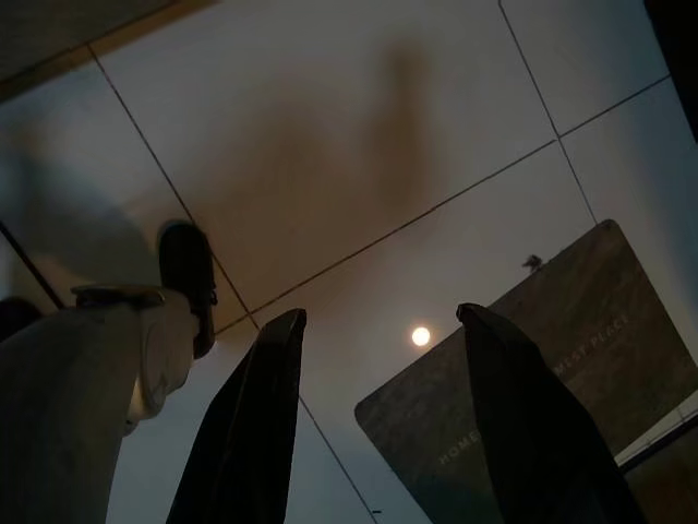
**Question:** Estimate depth: the spot at pixel 495,260.
a. 27 in
b. 55 in
c. 7 in
d. 14 in
**Answer:** a.

**Question:** Please tell me the depth of the spot at pixel 452,285 as seen from the camera.
a. 27 in
b. 13 in
c. 6 in
**Answer:** a.

**Question:** Give the 3D distance separating the spot at pixel 642,174 and the spot at pixel 273,392.
a. 9 in
b. 34 in
c. 17 in
**Answer:** b.

**Question:** Of the spot at pixel 680,91 and the spot at pixel 120,349, which sits deeper in the scene?
a. the spot at pixel 680,91
b. the spot at pixel 120,349
**Answer:** a.

**Question:** How far away from the viewer does the spot at pixel 141,372 sit?
a. 18 in
b. 5 in
c. 10 in
**Answer:** c.

**Question:** Work out how far the spot at pixel 680,91 is from the spot at pixel 452,285.
a. 21 in
b. 15 in
**Answer:** a.

